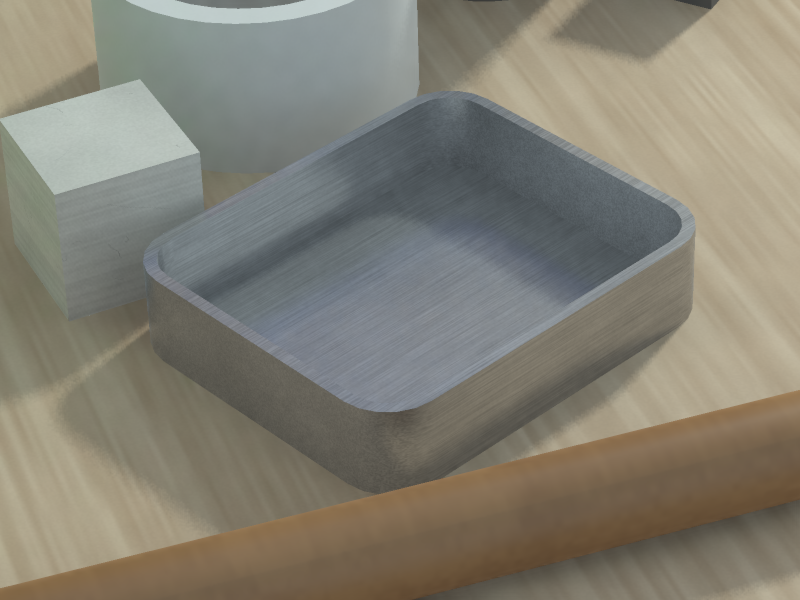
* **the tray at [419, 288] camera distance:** 78.1 cm.
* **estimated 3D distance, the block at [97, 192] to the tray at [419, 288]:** 8.7 cm.
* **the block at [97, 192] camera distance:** 76.1 cm.
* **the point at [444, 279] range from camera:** 78.4 cm.
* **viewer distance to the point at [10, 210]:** 80.1 cm.
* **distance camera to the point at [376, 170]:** 80.9 cm.
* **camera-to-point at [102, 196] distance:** 76.2 cm.
